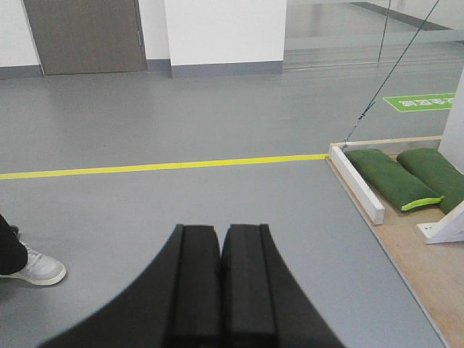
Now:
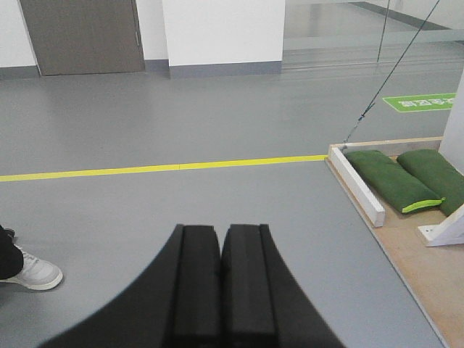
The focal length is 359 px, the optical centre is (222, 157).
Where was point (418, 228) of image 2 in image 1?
[417, 225]
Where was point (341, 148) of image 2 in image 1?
[342, 147]
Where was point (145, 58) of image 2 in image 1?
[147, 57]
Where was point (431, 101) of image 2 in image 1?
[431, 100]
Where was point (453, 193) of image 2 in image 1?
[452, 192]
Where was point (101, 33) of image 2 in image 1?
[104, 33]
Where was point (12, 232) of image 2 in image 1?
[16, 229]
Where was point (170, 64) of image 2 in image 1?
[172, 64]
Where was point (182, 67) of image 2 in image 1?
[184, 67]
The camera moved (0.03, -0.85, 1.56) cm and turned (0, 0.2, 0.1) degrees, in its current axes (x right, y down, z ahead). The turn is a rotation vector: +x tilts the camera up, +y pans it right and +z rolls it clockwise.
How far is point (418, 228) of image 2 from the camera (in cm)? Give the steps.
Same point in image 1: (417, 225)
Lens distortion: small
With the camera's turn undone = (417, 225) rotated by (0, -0.2, -0.1) degrees = (415, 225)
Disparity in x = 415 - 418 = -3 px, too small to triangulate
Estimated depth: about 134.3 cm
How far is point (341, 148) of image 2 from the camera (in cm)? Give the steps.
Same point in image 1: (342, 147)
Lens distortion: small
With the camera's turn undone = (342, 147) rotated by (0, -0.2, -0.1) degrees = (341, 147)
Disparity in y = 147 - 148 = -1 px, too small to triangulate
Estimated depth: about 178.3 cm
